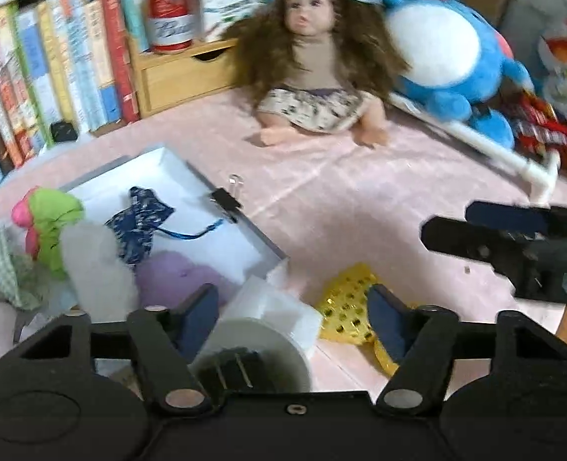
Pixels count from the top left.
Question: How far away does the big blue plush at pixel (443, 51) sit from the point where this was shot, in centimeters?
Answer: 41.6 centimetres

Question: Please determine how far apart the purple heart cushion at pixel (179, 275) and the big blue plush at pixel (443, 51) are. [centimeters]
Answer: 41.8 centimetres

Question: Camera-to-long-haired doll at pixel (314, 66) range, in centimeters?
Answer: 46.0 centimetres

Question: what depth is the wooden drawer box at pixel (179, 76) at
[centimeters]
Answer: 50.3 centimetres

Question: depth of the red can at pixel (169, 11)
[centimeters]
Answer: 41.8 centimetres

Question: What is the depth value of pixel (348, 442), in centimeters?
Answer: 5.2 centimetres

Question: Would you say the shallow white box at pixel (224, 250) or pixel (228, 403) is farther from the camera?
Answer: the shallow white box at pixel (224, 250)

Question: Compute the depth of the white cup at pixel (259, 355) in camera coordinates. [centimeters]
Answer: 20.5 centimetres

